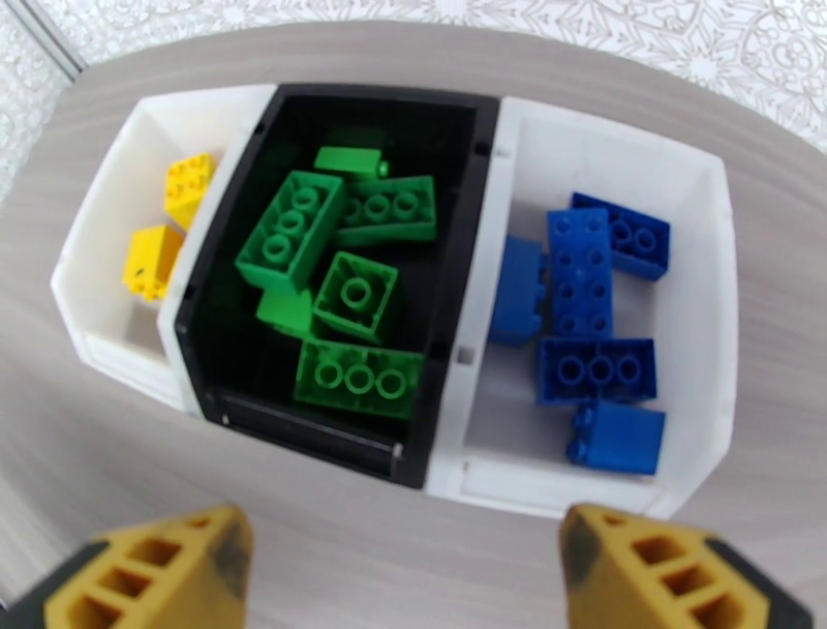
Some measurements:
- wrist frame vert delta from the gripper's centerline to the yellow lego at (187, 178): up: 6 cm
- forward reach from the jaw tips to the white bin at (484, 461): 7 cm
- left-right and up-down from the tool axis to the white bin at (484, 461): right: 3 cm, then down: 5 cm
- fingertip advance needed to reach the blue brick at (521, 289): 13 cm
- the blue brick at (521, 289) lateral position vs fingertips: right: 5 cm
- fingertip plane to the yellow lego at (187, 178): 18 cm
